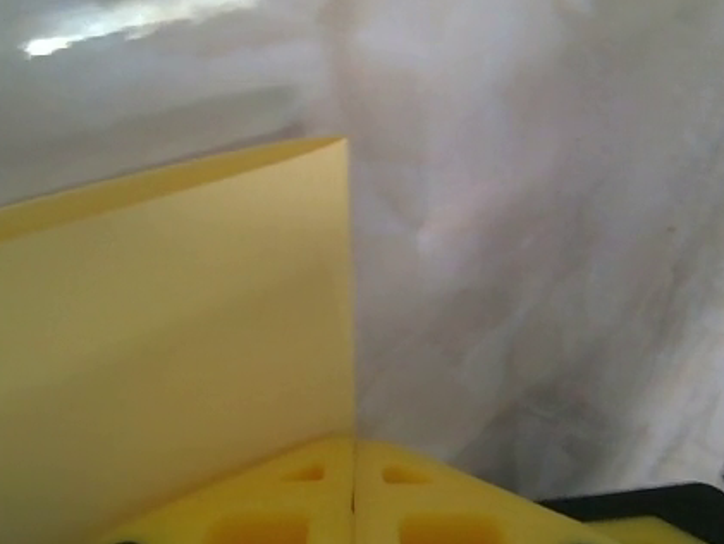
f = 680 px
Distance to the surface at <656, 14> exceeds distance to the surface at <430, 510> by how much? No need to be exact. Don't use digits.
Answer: Fifty-four millimetres.
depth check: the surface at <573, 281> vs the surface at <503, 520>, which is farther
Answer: The surface at <573, 281>.
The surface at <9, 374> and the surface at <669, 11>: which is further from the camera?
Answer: The surface at <669, 11>.
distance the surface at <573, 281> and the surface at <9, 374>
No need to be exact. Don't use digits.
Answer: One hundred three millimetres.
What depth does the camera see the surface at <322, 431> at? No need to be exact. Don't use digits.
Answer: Ninety-one millimetres.
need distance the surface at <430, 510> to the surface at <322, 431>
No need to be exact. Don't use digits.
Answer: Twenty-three millimetres.
